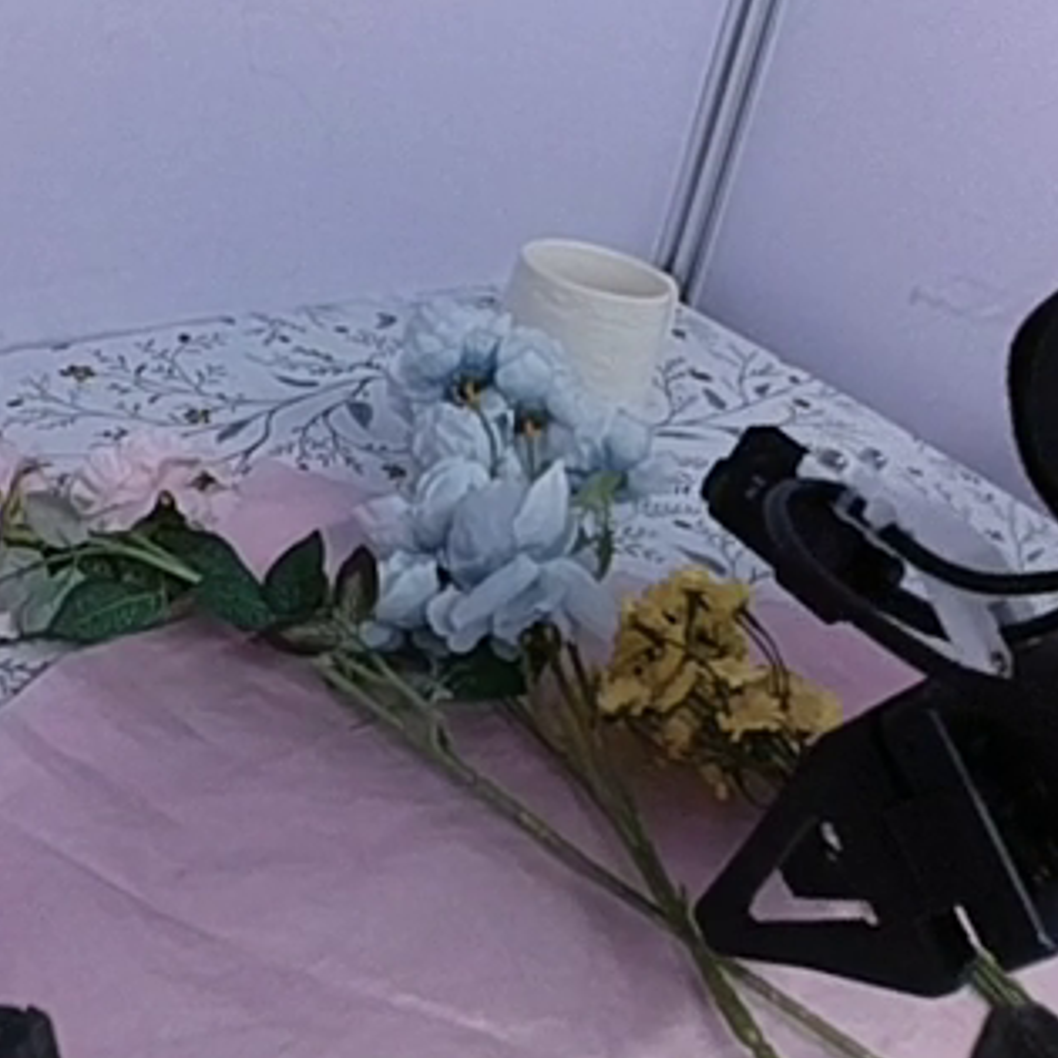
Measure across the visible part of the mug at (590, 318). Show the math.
True size ≈ 9.4 cm
Edges: (507, 291), (666, 344)
Apparent size = √((666 − 507)² + (344 − 291)²) = 168 px
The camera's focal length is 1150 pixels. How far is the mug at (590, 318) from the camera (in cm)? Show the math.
Distance = focal length × true size / apparent size = 1150 × 9.4 / 168 = 64.3 cm
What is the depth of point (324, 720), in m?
0.40
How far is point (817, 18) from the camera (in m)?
0.82
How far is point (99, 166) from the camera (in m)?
0.57
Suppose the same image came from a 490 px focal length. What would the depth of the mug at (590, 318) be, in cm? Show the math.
Distance = focal length × true size / apparent size = 490 × 9.4 / 168 = 27.4 cm
